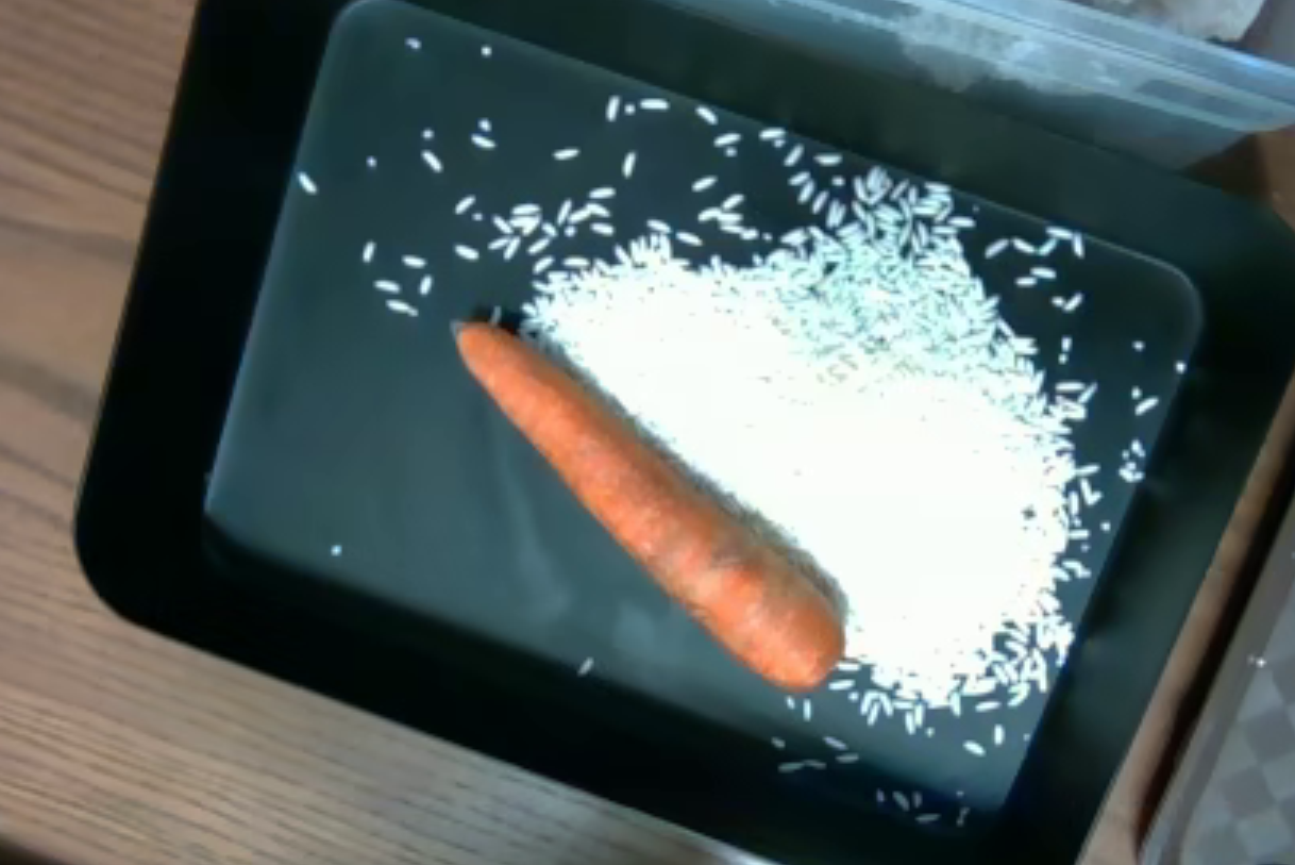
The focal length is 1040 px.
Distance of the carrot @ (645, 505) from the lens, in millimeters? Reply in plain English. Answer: The carrot @ (645, 505) has a depth from the camera of 271 mm.
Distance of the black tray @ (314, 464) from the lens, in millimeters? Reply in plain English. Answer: The black tray @ (314, 464) has a depth from the camera of 299 mm.
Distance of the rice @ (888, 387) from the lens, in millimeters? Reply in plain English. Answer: The rice @ (888, 387) has a depth from the camera of 279 mm.
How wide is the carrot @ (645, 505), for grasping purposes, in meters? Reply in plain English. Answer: The true width of the carrot @ (645, 505) is 0.024 m.
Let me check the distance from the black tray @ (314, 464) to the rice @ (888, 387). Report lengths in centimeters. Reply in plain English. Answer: In the real scene, the black tray @ (314, 464) and the rice @ (888, 387) are separated by 16.5 cm, point to point.
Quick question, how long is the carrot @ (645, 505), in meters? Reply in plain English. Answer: The overall length of the carrot @ (645, 505) works out to 0.133 m.
